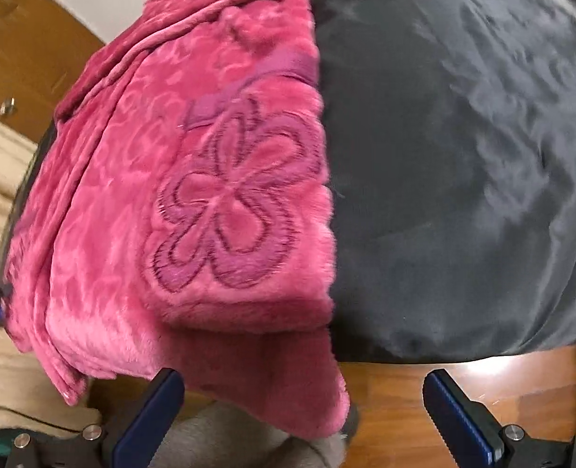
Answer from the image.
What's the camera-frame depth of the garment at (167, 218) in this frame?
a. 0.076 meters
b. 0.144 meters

b

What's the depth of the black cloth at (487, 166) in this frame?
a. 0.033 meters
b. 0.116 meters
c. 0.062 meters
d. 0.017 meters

b

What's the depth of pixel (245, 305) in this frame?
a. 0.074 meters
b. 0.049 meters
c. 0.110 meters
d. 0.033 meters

c

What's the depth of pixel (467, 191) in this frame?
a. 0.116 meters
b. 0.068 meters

a

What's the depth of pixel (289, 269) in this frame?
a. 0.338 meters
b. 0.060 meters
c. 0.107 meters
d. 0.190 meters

c

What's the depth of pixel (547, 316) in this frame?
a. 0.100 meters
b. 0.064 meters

a

